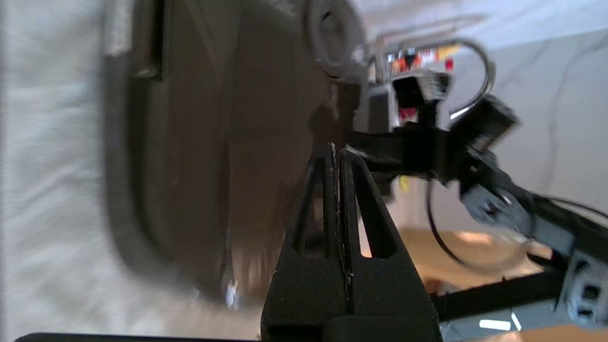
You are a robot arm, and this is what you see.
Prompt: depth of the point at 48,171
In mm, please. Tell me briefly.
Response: 292 mm, roughly.

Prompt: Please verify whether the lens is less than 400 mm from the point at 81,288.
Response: Yes

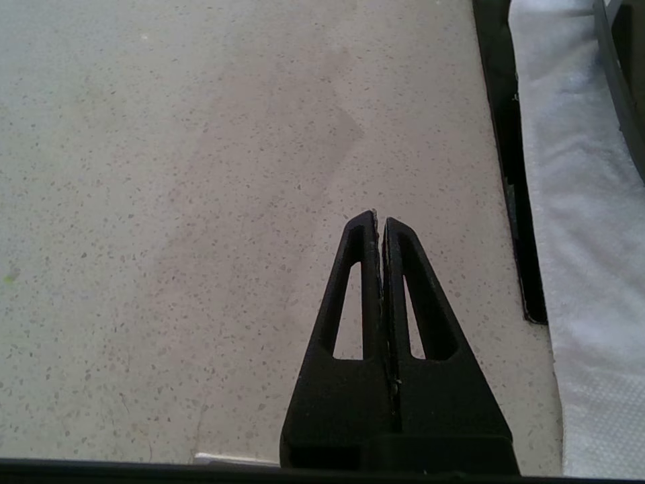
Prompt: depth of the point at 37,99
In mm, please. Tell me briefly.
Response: 418 mm, roughly.

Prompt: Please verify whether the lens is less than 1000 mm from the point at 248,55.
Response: Yes

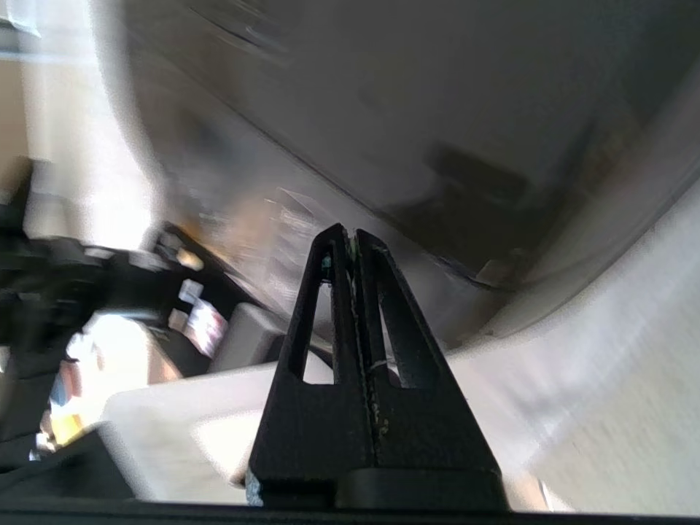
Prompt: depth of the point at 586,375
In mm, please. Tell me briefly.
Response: 309 mm, roughly.

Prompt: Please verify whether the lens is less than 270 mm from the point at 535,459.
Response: No

